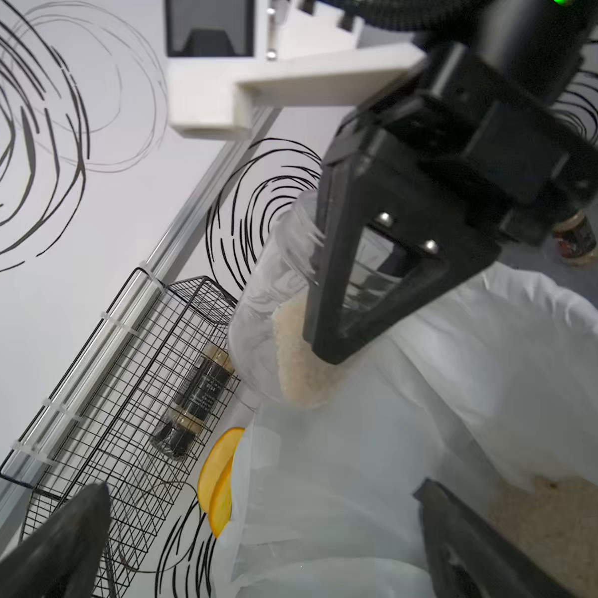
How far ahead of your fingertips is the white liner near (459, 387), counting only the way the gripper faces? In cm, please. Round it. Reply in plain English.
Around 15 cm forward.

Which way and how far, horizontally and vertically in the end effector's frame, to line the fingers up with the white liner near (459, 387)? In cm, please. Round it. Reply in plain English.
Go 16 cm right and 9 cm down.

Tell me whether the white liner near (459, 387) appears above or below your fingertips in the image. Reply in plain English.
In the image, the white liner near (459, 387) is above the fingertips.

